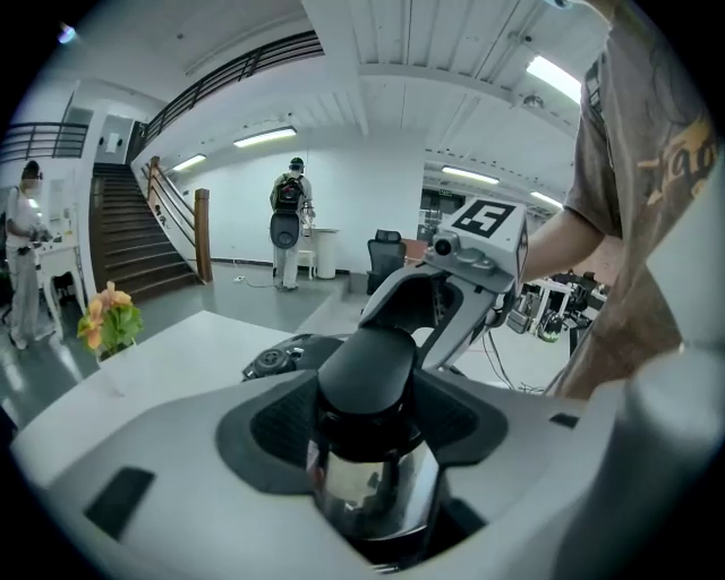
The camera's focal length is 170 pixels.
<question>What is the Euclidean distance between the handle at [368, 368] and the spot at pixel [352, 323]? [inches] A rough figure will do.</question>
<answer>around 74 in</answer>
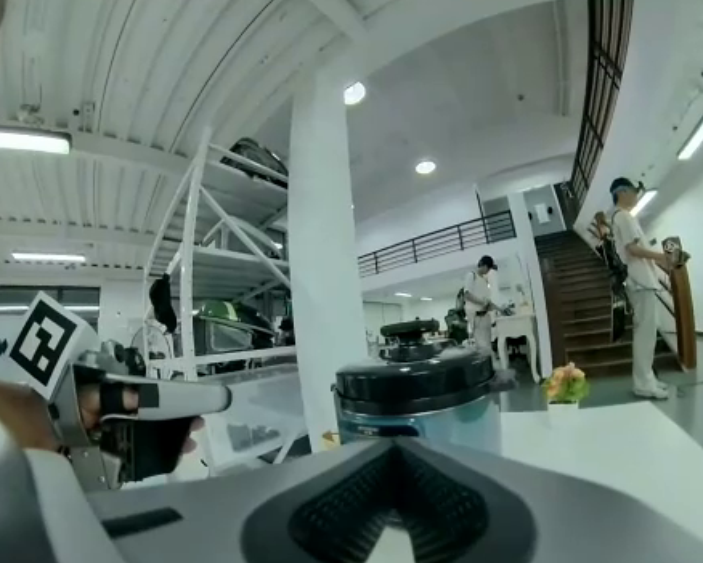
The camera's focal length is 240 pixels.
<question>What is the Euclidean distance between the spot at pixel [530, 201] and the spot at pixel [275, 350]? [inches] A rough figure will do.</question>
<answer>around 329 in</answer>
